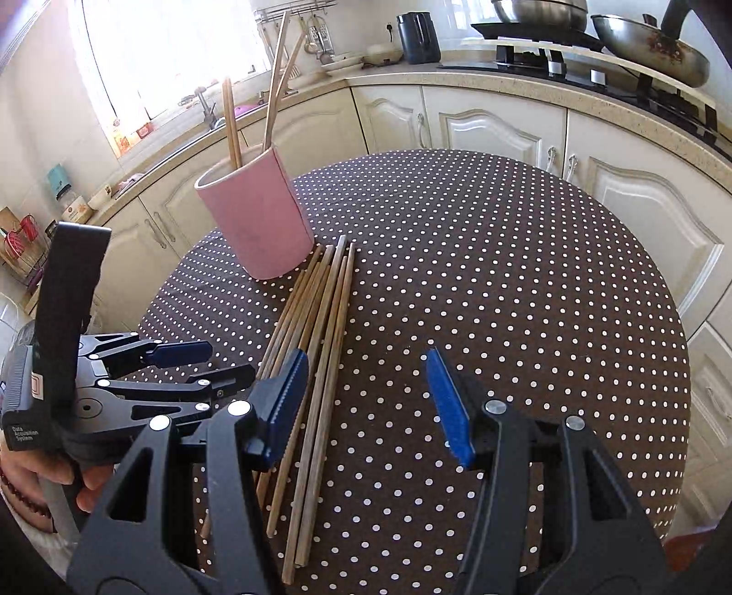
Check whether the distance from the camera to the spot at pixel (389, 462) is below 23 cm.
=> Yep
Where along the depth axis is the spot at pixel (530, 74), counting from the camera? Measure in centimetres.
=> 40.1 cm
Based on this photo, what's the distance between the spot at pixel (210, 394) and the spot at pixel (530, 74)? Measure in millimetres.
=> 718 mm
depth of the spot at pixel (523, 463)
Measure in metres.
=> 0.051 m
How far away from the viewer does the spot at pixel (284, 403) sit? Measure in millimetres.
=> 85 mm
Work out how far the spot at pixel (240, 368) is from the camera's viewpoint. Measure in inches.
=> 6.6 in
